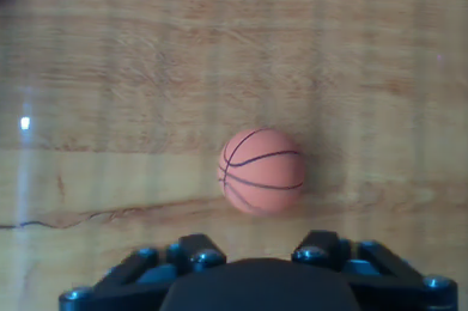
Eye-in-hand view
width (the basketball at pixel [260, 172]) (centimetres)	5.8
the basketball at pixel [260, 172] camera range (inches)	13.7
